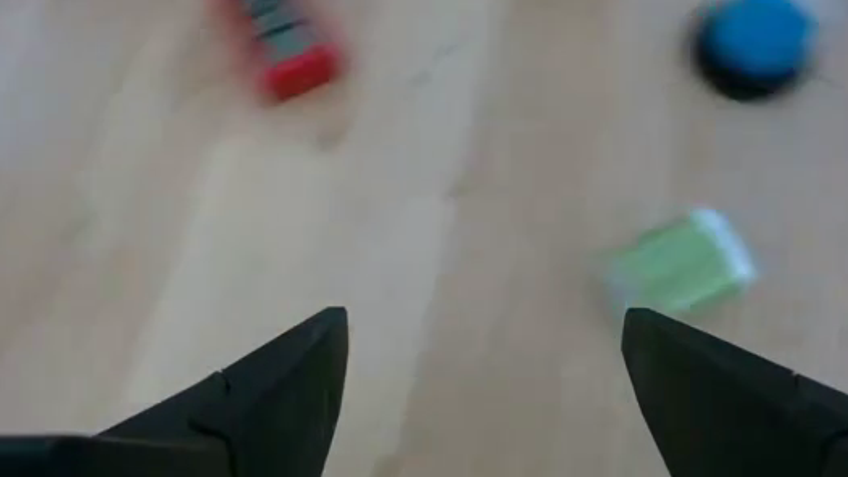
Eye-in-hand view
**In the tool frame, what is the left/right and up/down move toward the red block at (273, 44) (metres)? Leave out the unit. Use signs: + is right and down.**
-0.073, -0.056

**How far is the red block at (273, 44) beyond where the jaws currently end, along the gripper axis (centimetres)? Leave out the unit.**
11.4

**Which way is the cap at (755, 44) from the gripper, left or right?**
right

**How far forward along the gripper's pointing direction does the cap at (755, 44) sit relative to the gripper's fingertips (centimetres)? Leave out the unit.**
10.7

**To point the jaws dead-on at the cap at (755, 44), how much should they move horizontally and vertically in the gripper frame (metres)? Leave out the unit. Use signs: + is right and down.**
0.107, -0.056

